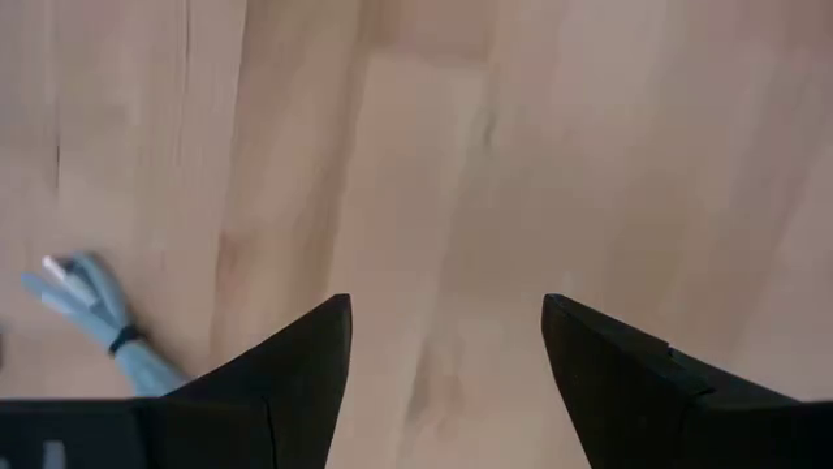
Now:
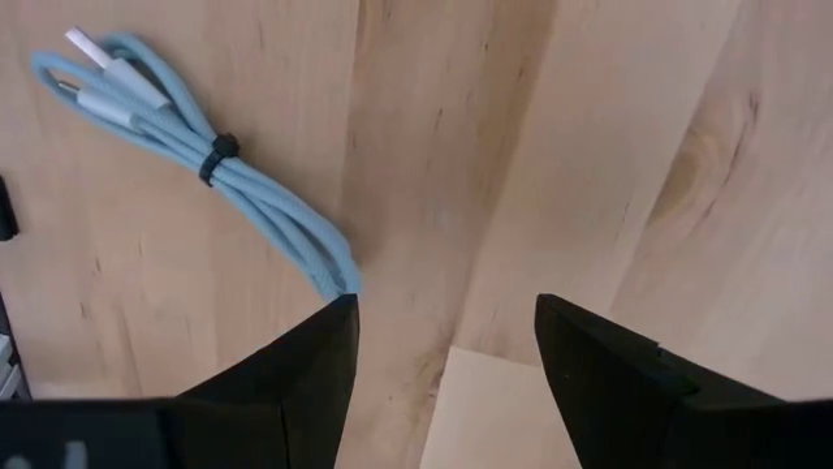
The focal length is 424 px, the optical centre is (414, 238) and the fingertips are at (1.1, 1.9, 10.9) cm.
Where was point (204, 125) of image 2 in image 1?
[120, 317]
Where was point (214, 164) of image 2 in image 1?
[119, 344]
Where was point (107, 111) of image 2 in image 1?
[58, 306]
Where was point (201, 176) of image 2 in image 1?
[109, 351]
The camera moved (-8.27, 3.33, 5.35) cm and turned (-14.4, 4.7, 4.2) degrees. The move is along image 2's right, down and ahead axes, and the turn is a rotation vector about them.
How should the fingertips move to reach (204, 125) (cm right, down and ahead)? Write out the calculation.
In image 1: (120, 317)
Lens distortion: small
Without the rotation = (120, 317) rotated by (14.4, -4.7, -4.2) degrees = (76, 235)
Shift in x = 76 - 204 = -128 px
Pixels from centre = 76 - 414 = -338 px
Depth = (focal length · move right - pixels from centre · move ahead) / shift = (424 · (-8.27) - (-338) · 5.35) / (-128) = (-3506.48 - (-1808.3)) / (-128) = -1698.18 / (-128) = 13.3 cm
Right of the camera = (x - centre x) · depth / focal length = (204 - 414) · 13.3 / 424 = -6.6 cm
Down from the camera = (y - centre y) · depth / focal length = (125 - 238) · 13.3 / 424 = -3.5 cm
Offset = (right, down, depth) - fingertips = (-6.6, -3.5, 13.3) - (1.1, 1.9, 10.9) = (-7.7, -5.4, 2.4) cm
Between the fingers? no
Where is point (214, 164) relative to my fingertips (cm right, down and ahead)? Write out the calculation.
In image 1: (119, 344)
Lens distortion: small
Without the rotation = (119, 344) rotated by (14.4, -4.7, -4.2) degrees = (82, 261)
Shift in x = 82 - 214 = -132 px
Pixels from centre = 82 - 414 = -332 px
Depth = (focal length · move right - pixels from centre · move ahead) / shift = (424 · (-8.27) - (-332) · 5.35) / (-132) = (-3506.48 - (-1776.2)) / (-132) = -1730.28 / (-132) = 13.1 cm
Right of the camera = (x - centre x) · depth / focal length = (214 - 414) · 13.1 / 424 = -6.2 cm
Down from the camera = (y - centre y) · depth / focal length = (164 - 238) · 13.1 / 424 = -2.3 cm
Offset = (right, down, depth) - fingertips = (-6.2, -2.3, 13.1) - (1.1, 1.9, 10.9) = (-7.3, -4.2, 2.2) cm
Between the fingers? no
